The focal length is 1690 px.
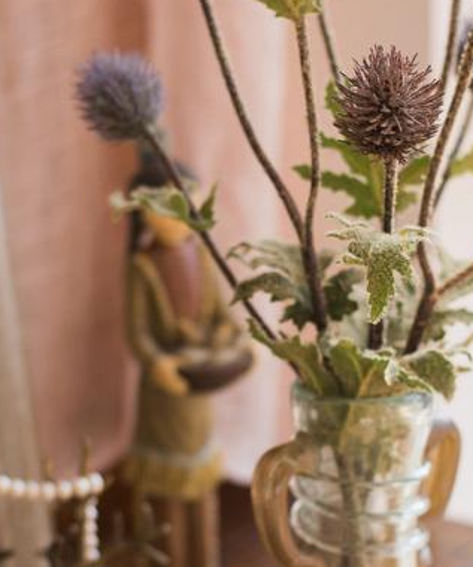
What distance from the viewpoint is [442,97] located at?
0.71 meters

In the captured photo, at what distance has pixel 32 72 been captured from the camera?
1.26 meters

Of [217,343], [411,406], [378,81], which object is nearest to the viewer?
[378,81]

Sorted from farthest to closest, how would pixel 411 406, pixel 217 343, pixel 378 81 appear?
pixel 217 343
pixel 411 406
pixel 378 81

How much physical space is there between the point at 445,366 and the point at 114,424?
2.09 ft

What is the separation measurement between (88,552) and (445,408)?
15.9 inches

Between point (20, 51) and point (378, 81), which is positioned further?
point (20, 51)

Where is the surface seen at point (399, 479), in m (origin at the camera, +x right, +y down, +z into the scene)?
(0.08, 0.10, 0.84)

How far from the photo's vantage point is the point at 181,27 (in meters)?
1.29

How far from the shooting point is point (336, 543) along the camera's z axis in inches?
33.4

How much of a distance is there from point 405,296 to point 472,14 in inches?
14.9

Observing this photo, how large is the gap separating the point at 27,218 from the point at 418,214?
492 mm

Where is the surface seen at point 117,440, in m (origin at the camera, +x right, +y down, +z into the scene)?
(-0.10, 0.13, 1.37)

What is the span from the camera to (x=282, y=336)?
827 millimetres

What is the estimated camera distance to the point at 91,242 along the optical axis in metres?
1.34

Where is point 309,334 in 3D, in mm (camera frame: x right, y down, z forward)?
(51, 36, 1181)

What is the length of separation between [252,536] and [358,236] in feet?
2.13

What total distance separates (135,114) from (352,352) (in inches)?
6.7

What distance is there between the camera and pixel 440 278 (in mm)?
843

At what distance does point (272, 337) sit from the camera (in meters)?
0.80

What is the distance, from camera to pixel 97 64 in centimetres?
85
